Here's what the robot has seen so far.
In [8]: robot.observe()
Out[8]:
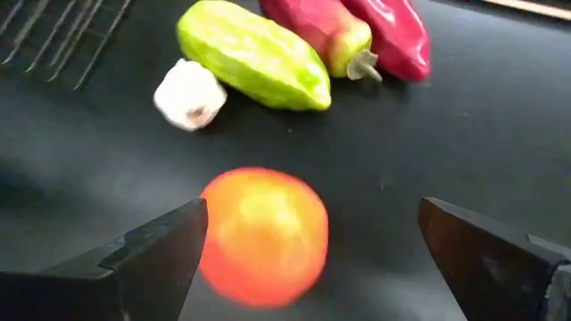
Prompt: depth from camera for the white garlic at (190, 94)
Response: Estimated at 18.7 cm.

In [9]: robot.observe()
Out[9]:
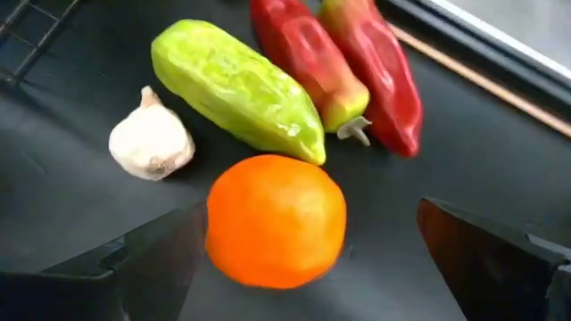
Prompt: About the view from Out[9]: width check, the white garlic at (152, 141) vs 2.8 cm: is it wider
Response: yes

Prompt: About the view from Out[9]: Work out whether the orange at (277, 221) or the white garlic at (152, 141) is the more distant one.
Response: Looks like the white garlic.

